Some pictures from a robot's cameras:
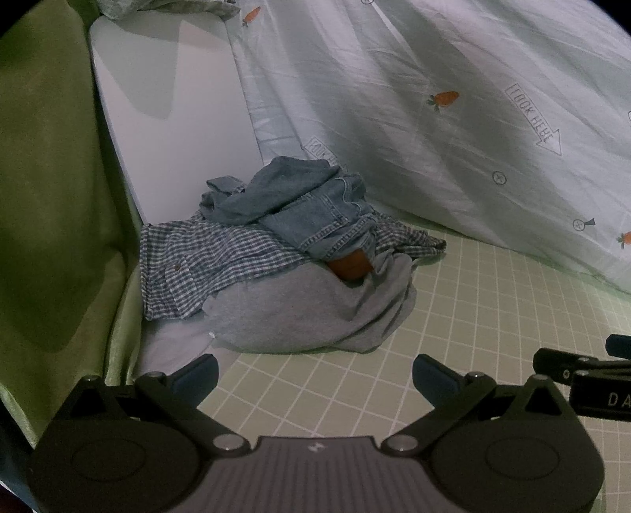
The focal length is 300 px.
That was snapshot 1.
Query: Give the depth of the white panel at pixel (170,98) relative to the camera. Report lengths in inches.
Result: 17.9 in
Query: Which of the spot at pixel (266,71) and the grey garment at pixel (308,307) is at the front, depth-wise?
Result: The grey garment at pixel (308,307)
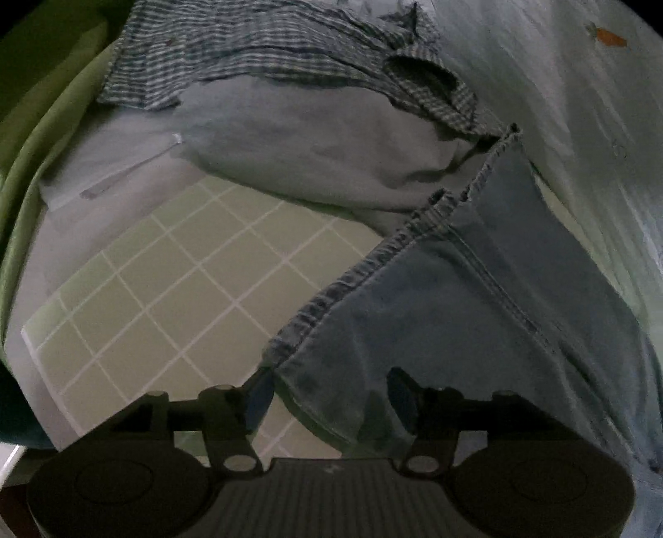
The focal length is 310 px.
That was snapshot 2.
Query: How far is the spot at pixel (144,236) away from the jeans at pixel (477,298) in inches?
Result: 10.0 in
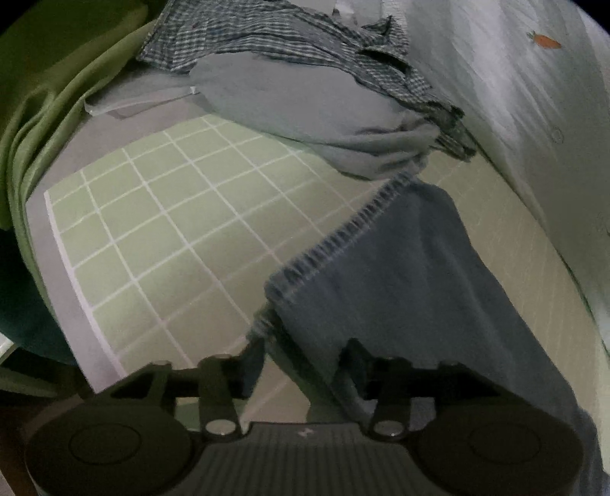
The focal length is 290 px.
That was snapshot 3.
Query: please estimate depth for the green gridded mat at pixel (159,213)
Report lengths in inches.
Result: 7.7 in
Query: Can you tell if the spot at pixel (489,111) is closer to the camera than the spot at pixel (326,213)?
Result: No
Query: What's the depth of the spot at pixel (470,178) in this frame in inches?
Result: 14.9 in
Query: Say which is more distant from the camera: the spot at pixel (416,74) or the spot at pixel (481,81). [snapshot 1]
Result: The spot at pixel (416,74)
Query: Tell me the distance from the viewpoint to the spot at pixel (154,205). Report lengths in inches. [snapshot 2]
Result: 7.6 in
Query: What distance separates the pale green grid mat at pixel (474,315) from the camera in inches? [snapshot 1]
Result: 16.0 in
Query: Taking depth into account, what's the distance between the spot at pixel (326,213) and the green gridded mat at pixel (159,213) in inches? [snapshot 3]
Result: 5.5 in
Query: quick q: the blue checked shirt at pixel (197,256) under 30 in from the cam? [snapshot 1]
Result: Yes
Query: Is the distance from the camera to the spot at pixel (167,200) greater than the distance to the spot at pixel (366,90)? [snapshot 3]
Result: No
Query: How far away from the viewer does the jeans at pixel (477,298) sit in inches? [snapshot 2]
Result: 8.9 in
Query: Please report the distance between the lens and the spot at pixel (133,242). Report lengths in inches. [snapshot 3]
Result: 7.0 in
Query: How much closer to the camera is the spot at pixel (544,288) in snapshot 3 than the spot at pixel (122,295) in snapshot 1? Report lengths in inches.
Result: 4.8 in
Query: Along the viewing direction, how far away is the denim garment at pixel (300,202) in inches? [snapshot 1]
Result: 18.3 in
